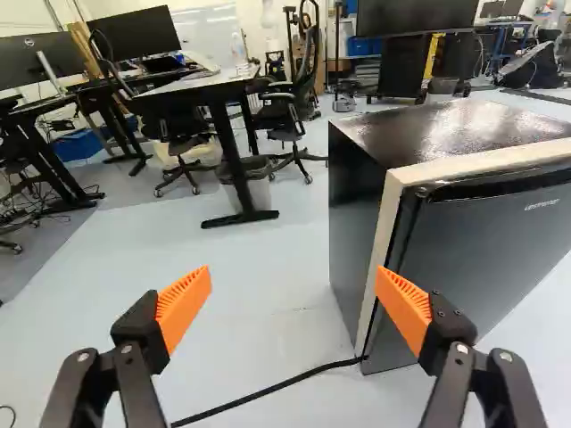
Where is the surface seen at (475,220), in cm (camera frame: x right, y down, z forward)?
(29.1, -0.5, 33.8)

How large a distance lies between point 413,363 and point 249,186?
1.236 m

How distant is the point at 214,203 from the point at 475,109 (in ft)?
5.424

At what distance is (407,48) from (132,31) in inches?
137.31

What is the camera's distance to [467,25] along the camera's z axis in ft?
8.612

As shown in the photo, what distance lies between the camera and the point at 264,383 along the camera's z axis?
78.0cm

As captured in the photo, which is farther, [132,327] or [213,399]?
[213,399]

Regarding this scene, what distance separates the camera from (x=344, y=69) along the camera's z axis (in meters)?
4.361

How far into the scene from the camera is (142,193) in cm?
202.3

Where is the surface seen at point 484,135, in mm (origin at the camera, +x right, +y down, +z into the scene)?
(377, -173, 413)

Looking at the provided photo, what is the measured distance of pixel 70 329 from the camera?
100.6cm

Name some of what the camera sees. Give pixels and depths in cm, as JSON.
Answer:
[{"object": "fridge", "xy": [355, 205], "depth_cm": 52.3}]

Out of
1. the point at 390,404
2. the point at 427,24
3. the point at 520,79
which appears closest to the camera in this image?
the point at 390,404

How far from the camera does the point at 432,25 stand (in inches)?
104.09

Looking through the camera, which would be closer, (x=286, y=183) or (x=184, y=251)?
(x=184, y=251)

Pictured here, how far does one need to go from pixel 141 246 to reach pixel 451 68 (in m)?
4.995

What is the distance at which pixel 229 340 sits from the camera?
911 mm

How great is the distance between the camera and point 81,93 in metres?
1.597
